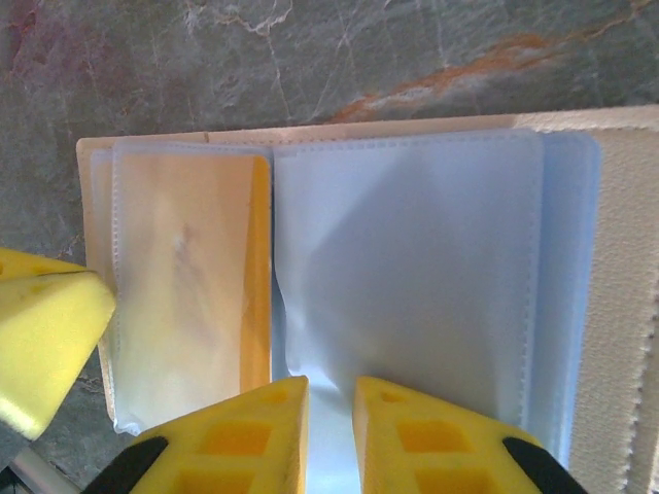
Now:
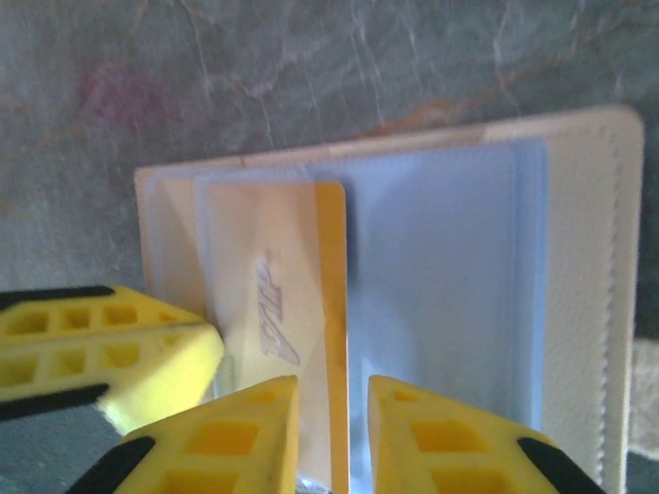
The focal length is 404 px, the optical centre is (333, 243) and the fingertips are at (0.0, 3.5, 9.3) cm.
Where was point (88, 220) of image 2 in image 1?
[29, 195]
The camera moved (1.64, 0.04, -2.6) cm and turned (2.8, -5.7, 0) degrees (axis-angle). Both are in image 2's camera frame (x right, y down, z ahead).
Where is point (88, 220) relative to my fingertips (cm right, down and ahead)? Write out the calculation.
Same point in image 1: (29, 195)
Lens distortion: small
Without the rotation = (29, 195) rotated by (-2.8, 5.7, 0) degrees = (89, 217)
Shift in y = 217 - 220 = -3 px, too small to triangulate
Depth by eye ≈ 21.1 cm
Right of the camera ≈ -13.0 cm
Down from the camera ≈ -1.2 cm
Offset = (right, down, depth) - fingertips = (-13.0, -1.2, 21.1) - (0.0, 3.5, 9.3) = (-13.0, -4.7, 11.8) cm
Is that point where the fingertips would close? no
